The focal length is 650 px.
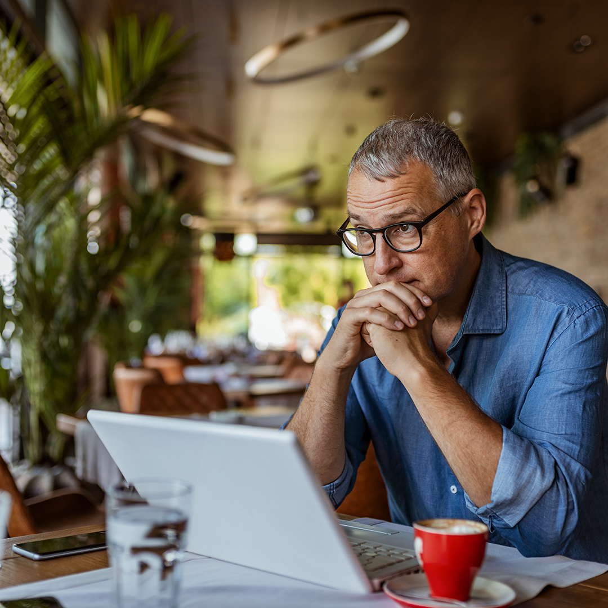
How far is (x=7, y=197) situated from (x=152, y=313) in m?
4.70

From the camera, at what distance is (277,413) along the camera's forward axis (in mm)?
2834

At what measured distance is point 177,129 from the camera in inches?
305

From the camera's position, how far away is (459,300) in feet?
4.48

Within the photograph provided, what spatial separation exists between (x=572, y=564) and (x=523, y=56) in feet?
19.1

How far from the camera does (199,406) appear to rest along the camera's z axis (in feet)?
10.3

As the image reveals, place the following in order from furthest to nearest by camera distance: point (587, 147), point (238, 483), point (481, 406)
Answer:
1. point (587, 147)
2. point (481, 406)
3. point (238, 483)

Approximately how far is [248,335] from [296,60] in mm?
10585

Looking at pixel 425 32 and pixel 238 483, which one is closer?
pixel 238 483

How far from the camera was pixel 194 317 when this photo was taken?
643 inches

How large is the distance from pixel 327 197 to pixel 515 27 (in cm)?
750

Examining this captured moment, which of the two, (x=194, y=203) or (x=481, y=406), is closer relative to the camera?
(x=481, y=406)

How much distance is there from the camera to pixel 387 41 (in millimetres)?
4949

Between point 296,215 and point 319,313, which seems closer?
point 296,215

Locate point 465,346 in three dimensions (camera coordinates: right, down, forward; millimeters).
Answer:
(322, 85, 1291)

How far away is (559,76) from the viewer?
20.6 ft

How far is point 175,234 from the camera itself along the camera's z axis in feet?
22.7

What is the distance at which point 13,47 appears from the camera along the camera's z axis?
2895 millimetres

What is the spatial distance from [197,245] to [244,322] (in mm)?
3059

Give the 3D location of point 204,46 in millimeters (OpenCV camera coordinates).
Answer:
(-909, -2343, 5902)

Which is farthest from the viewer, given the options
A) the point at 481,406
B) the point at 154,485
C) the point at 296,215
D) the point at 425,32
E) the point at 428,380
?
the point at 296,215

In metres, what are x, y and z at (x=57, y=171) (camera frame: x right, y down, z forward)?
(-1.19, -0.64, 3.13)

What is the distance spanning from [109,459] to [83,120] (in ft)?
5.17
